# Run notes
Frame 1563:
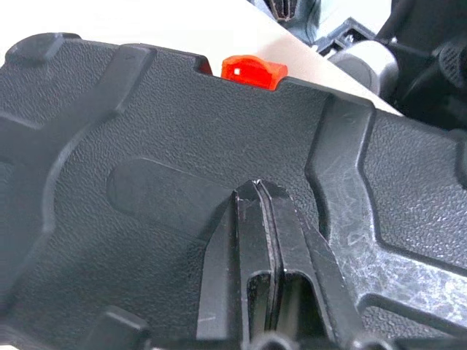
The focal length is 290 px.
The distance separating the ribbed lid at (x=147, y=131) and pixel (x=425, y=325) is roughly 12 cm.
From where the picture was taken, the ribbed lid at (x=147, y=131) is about 12 cm away.
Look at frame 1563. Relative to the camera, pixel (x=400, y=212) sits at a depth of 10 cm.
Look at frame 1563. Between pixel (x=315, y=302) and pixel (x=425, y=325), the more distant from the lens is pixel (x=425, y=325).
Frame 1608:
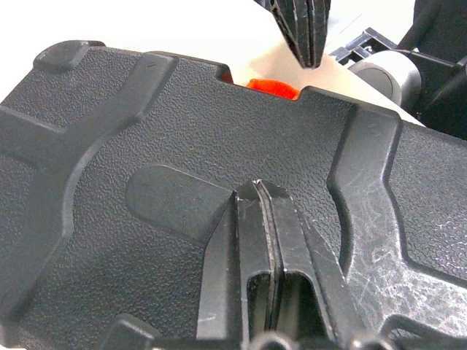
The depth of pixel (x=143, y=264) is 10 cm.
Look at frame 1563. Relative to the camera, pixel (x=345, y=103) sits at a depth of 12 cm.
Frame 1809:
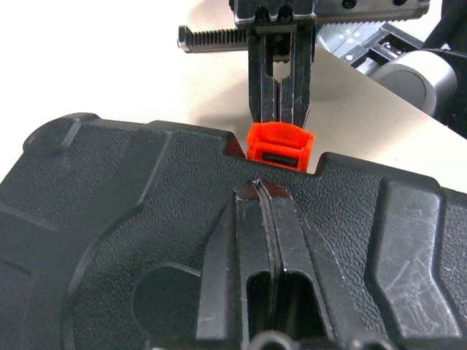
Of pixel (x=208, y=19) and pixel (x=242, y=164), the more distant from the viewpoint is pixel (x=208, y=19).
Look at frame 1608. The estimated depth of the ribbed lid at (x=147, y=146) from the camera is 12 cm.
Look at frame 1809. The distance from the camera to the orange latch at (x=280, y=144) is 12 cm.
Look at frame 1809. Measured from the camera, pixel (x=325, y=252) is 7 cm away.
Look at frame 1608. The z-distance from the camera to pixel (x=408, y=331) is 9 cm.
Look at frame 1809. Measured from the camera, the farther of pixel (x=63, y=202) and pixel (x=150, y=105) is pixel (x=150, y=105).
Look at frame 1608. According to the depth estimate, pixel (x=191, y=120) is 12 cm from the camera.
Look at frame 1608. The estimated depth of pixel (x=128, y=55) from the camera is 14 cm.
